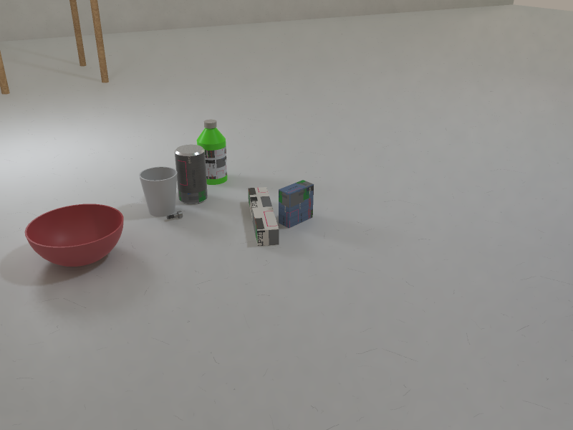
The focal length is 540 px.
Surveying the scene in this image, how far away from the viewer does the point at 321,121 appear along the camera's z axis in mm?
1791

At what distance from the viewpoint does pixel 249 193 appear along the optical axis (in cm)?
119.2

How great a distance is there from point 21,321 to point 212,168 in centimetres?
58.4

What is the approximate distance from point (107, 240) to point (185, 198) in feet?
0.944

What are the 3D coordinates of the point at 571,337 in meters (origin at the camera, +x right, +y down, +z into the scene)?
(0.434, 0.186, 0.821)

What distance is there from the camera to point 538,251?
1.050 m

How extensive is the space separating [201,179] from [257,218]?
0.639 ft

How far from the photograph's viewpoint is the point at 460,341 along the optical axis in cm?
81.0

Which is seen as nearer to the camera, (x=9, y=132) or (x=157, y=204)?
(x=157, y=204)

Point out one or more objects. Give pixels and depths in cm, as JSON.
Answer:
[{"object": "bowl", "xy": [75, 232], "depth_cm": 105.7}, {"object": "bottle", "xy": [213, 153], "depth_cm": 128.2}, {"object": "box", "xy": [263, 217], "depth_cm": 108.8}]

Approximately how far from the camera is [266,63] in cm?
262.9

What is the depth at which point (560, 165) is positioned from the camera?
1459 mm

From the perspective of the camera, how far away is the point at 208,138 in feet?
4.177

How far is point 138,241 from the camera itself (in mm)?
1069

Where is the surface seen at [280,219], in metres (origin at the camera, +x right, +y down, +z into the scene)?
(-0.013, 0.010, 1.134)

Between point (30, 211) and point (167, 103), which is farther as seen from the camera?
point (167, 103)

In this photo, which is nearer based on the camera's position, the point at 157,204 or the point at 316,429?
the point at 316,429

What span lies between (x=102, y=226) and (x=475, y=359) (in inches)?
28.32
